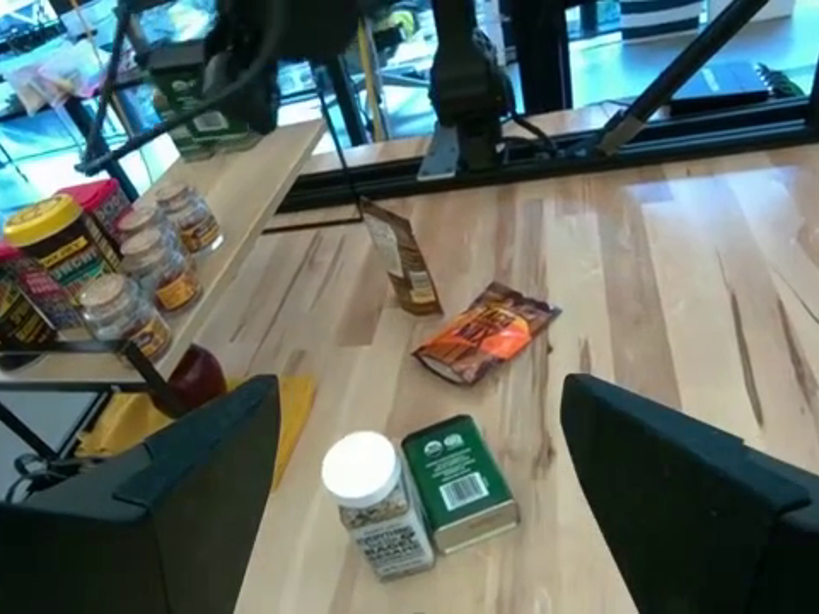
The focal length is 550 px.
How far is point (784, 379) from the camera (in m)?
0.397
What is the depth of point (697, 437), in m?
0.076
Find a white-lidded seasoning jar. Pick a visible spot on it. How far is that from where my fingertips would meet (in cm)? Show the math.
Where the fingertips would meet: pixel (414, 408), depth ≈ 11.0 cm
White-lidded seasoning jar: pixel (364, 476), depth ≈ 31.4 cm
Forward = object depth − fingertip depth = 31.4 − 11.0 = 20.4 cm
Right of the fingertips ≈ -0.9 cm
Down from the fingertips ≈ 7.5 cm
Straight-line distance = √(forward² + right² + down²) = √(20.4² + (-0.9)² + 7.5²) = 21.8 cm
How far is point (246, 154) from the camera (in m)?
0.627
